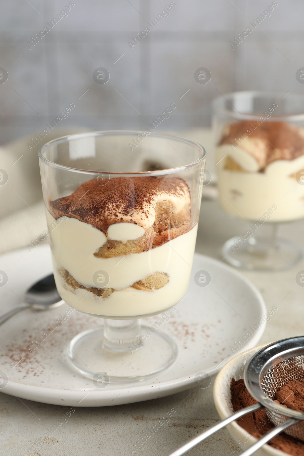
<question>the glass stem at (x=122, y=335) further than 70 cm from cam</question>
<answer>No.</answer>
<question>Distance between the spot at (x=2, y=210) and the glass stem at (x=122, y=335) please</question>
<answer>19.8 cm.</answer>
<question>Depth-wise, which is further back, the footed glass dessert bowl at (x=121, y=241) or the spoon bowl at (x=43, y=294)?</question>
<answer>The spoon bowl.</answer>
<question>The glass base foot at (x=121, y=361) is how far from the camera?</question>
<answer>36.4 cm.</answer>
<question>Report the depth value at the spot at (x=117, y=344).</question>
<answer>37.5 cm.</answer>
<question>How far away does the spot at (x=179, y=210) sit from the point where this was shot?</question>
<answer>33.2 cm.</answer>
